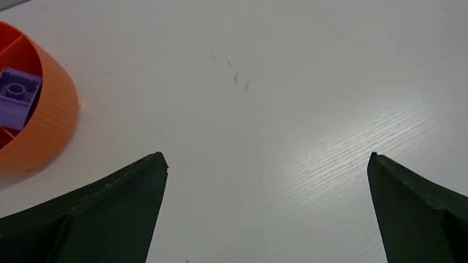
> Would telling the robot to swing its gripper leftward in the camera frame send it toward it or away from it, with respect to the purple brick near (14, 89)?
Toward it
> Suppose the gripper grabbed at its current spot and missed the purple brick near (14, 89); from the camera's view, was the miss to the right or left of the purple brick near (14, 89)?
Right
